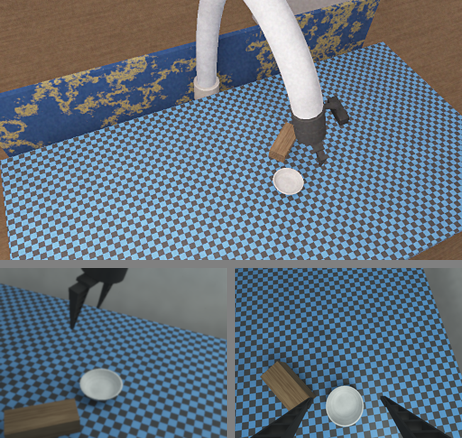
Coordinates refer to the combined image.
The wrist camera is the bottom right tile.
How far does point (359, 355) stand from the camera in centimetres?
30.6

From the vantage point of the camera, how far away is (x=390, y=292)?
1.120 ft

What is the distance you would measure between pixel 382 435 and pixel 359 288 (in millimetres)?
402

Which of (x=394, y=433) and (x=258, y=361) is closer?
(x=394, y=433)

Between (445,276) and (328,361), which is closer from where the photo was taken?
(328,361)

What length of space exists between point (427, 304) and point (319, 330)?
12.91 inches

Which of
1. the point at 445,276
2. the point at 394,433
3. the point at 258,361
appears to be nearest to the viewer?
the point at 394,433

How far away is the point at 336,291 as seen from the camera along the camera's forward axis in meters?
0.342

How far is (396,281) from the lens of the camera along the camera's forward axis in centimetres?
34.9

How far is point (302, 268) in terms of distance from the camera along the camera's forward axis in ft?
1.168

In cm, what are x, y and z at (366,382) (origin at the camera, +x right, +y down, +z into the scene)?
(4.7, 7.7, 29.4)

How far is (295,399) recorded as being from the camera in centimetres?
25.1

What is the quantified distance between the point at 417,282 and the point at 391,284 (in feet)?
0.275

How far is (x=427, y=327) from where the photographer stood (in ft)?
1.055

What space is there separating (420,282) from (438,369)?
0.885 feet

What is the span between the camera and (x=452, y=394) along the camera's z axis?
0.950 ft

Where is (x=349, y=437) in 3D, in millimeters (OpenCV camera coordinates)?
(2, 198, 272)

